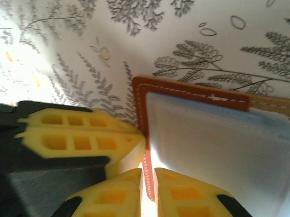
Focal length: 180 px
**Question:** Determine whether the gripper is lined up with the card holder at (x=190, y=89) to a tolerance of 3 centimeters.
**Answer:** no

